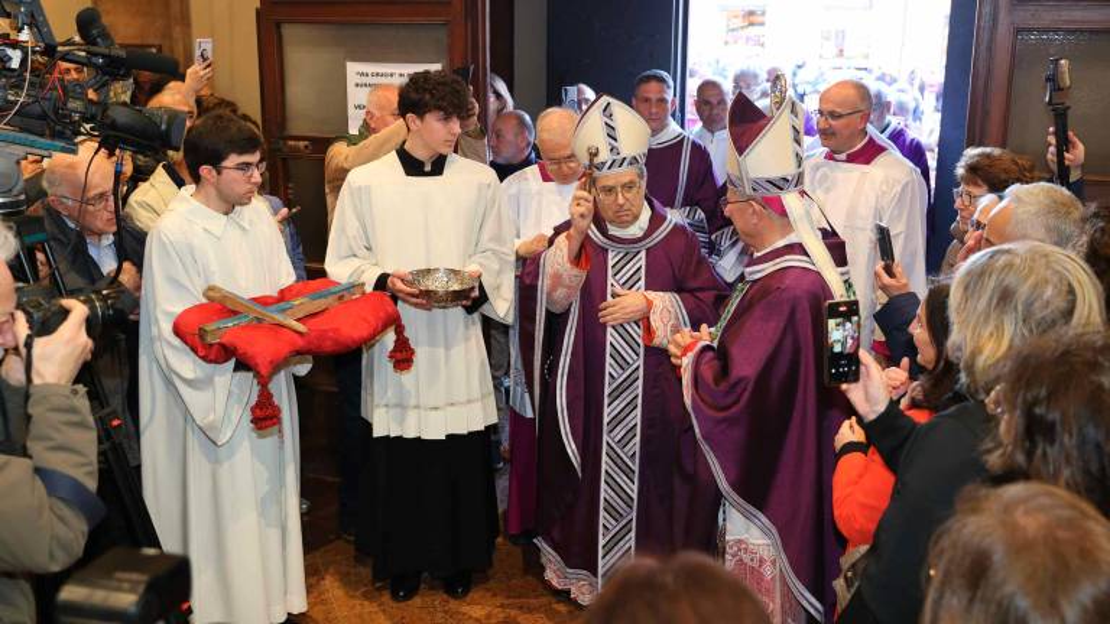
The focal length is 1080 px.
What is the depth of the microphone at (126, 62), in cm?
273.4
